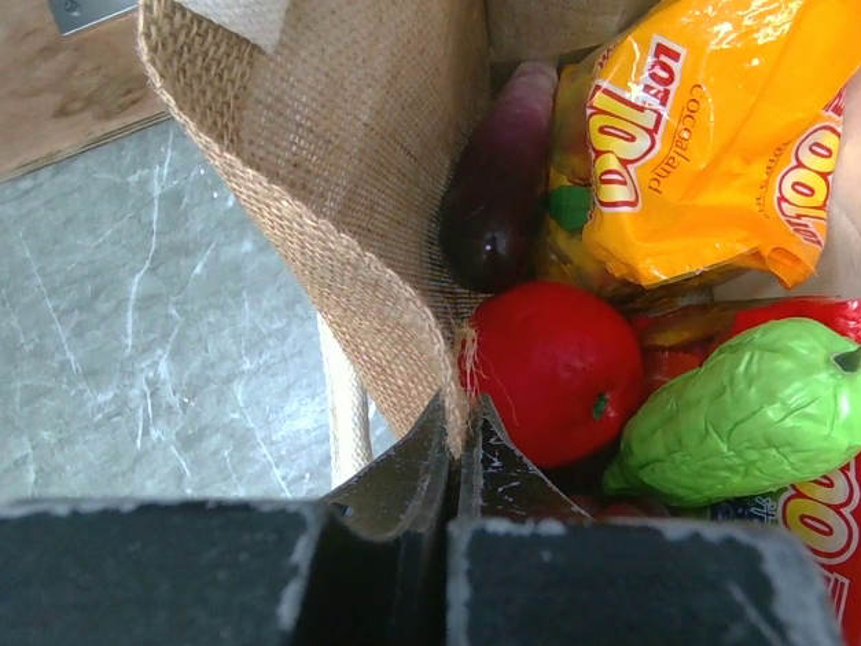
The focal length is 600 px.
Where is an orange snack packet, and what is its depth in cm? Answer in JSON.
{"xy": [698, 116], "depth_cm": 20.6}
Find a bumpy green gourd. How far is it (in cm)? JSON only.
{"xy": [762, 419], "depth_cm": 15.0}
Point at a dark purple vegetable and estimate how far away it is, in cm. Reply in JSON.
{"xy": [496, 193], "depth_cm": 24.1}
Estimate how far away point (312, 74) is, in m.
0.135
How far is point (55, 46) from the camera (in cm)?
33.9
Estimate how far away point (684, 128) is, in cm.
20.7
